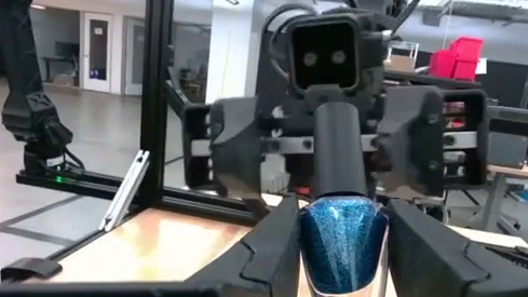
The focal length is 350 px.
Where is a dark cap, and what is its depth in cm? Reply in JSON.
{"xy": [339, 150], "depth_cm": 10.3}
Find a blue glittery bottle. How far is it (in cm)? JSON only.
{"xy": [341, 246], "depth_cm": 8.7}
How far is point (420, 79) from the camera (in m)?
2.12
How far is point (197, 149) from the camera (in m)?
0.22
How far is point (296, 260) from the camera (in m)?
0.09
